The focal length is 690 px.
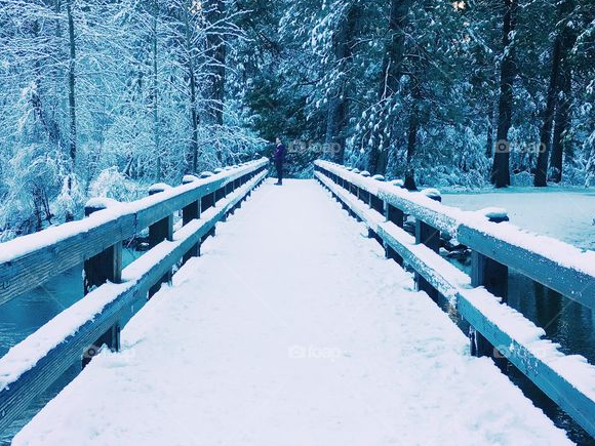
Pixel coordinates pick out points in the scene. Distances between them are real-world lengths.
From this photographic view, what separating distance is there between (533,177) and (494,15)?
29.4ft

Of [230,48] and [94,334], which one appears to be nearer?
[94,334]

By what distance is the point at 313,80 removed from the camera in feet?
119

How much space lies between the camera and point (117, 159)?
2365 cm

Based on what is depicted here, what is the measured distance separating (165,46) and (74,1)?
16.8 feet

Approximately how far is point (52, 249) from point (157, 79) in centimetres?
2173

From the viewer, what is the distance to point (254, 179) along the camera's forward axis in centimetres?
2372

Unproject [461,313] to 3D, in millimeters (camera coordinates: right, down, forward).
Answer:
(1182, 651, 5015)

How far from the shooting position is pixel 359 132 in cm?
2433

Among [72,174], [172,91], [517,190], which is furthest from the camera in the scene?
[517,190]

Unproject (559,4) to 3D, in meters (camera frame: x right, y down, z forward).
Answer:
(9.81, -8.18, 25.77)

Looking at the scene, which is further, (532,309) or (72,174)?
(72,174)

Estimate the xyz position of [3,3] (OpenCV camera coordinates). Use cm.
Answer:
(-950, -710, 2219)

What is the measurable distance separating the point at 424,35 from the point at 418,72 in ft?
4.83

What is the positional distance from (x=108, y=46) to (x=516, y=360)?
2120cm

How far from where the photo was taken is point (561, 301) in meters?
14.0

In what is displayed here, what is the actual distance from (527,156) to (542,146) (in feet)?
41.6

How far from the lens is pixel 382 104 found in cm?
2350

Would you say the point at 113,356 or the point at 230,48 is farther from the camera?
the point at 230,48

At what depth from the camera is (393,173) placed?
29234 mm

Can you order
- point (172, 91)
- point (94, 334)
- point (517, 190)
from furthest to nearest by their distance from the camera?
point (517, 190) → point (172, 91) → point (94, 334)

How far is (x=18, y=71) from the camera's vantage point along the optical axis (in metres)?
21.2

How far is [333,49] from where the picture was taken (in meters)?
27.9
